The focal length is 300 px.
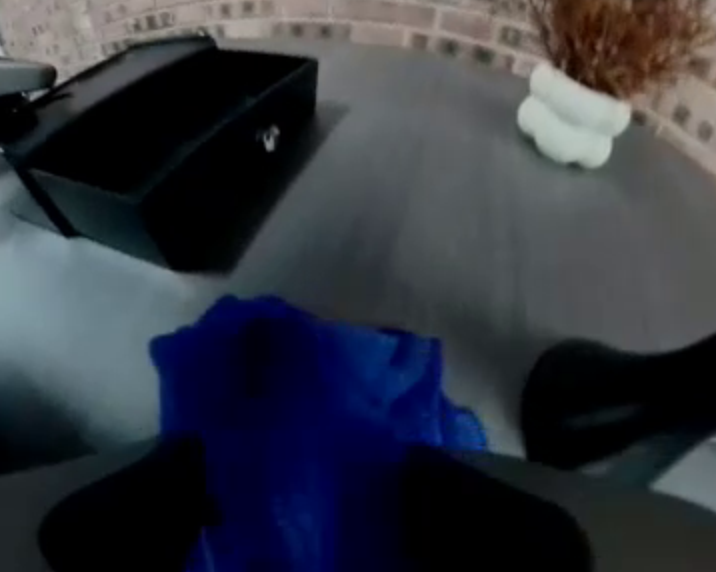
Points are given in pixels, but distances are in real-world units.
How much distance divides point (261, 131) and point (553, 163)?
0.941 ft

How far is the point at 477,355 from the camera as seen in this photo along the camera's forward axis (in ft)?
0.504

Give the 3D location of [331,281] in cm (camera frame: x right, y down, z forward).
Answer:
(-1.5, -0.3, 17.2)

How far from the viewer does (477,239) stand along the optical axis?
0.204m

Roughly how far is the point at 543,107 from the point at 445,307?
259 mm

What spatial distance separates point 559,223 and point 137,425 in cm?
31.1

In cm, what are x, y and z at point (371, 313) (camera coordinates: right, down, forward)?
(0.7, 1.4, 16.2)

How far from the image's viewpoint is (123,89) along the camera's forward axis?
17.5 centimetres

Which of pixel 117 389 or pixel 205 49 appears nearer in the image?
pixel 117 389

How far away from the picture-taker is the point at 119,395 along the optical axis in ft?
0.382

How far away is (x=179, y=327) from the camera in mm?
143

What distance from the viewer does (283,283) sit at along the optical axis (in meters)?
0.167

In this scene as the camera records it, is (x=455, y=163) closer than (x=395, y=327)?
No

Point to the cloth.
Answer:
(303,469)

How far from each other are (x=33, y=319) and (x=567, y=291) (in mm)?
353

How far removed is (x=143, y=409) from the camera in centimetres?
11.5

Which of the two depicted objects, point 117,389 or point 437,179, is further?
point 437,179

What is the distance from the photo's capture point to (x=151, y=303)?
0.148 meters
